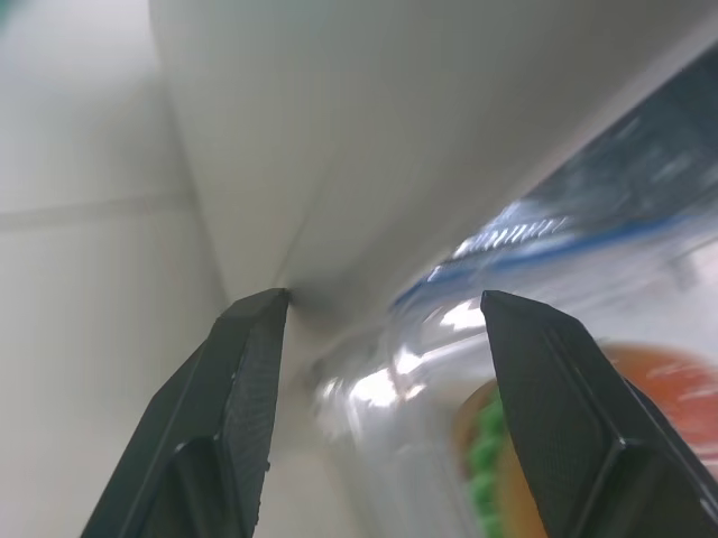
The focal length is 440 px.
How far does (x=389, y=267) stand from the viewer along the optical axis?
8.0cm

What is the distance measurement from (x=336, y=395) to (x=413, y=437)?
38 mm

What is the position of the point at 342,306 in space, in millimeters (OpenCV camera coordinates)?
(-4, 8, 96)

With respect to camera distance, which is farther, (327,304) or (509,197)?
(327,304)

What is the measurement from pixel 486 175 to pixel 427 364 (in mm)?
124

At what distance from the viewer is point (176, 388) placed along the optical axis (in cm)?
6.5

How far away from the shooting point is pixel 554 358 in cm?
7.0

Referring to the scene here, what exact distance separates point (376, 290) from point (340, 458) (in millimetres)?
117

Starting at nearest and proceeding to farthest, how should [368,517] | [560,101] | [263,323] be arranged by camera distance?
[560,101] → [263,323] → [368,517]

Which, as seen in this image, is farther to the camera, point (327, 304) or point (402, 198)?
point (327, 304)

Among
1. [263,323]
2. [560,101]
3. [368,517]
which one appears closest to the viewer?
[560,101]

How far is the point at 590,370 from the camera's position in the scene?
6.6 cm

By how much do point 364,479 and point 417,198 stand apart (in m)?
0.146

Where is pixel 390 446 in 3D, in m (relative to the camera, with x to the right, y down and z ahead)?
(0.013, 0.074, 0.185)

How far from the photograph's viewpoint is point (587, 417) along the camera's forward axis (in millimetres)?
61

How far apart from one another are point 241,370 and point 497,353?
54 mm

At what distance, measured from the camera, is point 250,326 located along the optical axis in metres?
0.076

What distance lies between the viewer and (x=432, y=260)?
77 millimetres

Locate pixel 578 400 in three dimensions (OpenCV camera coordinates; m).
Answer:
(0.032, 0.019, 0.063)

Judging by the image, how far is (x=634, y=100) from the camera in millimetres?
55

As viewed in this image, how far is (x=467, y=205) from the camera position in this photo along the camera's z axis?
0.065 meters

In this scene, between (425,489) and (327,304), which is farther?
(425,489)

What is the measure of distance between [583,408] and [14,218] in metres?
0.222
